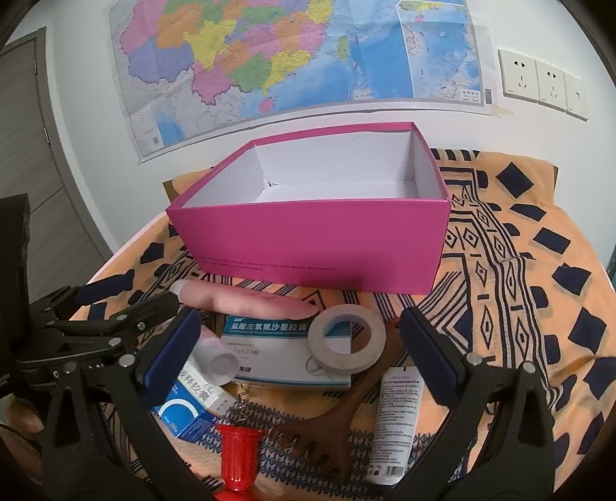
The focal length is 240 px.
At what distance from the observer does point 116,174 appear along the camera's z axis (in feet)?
2.377

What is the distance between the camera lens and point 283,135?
0.385 meters

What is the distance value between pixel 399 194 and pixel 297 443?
0.346m

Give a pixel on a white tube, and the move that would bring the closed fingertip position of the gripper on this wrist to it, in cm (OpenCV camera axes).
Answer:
(398, 424), offset (6.2, 7.9, -2.1)

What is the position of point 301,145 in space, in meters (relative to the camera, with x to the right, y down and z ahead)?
(0.004, -0.168, 0.389)

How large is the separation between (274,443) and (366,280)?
0.537ft

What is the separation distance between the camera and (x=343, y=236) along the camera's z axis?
18.8 cm

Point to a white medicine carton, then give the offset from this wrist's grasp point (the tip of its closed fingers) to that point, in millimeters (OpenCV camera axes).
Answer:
[269, 338], offset (-26, 44, 58)

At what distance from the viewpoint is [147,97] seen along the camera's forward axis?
1.526ft

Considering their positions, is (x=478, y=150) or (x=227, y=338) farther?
(x=478, y=150)

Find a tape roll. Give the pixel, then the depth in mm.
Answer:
[346, 338], 172 mm

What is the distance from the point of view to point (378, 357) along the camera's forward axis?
5.85 inches

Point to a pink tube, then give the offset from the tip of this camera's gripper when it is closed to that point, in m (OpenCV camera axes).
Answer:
[247,301], offset (-0.047, 0.016, 0.075)

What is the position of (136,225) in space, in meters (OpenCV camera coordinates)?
(-0.721, -0.078, 0.875)

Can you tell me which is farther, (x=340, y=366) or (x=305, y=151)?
(x=305, y=151)

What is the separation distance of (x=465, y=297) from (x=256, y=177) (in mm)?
389

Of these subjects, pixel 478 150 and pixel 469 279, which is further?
pixel 478 150

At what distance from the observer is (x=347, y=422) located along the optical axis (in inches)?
4.84

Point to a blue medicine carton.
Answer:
[188,409]

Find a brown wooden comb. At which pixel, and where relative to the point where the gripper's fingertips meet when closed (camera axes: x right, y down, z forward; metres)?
(327, 428), offset (0.018, 0.084, -0.010)

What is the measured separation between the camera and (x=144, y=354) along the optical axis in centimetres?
6.4

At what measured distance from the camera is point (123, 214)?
2.880 ft

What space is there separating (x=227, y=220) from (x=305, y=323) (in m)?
0.118
